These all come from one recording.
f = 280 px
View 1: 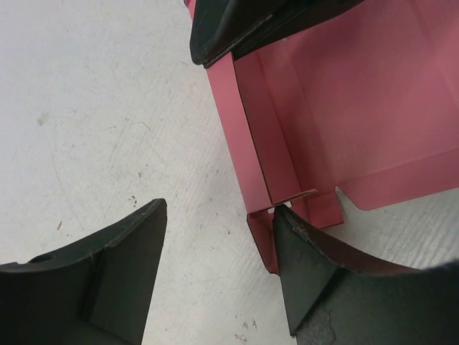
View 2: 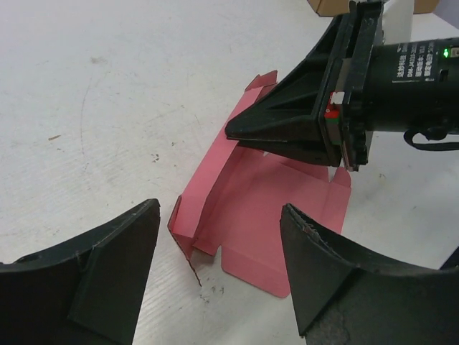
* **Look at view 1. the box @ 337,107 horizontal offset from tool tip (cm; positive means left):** -8.0
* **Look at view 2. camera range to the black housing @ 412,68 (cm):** 15.8
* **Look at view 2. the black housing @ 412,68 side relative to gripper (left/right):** right
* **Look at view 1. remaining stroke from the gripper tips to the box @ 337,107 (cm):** 8.1
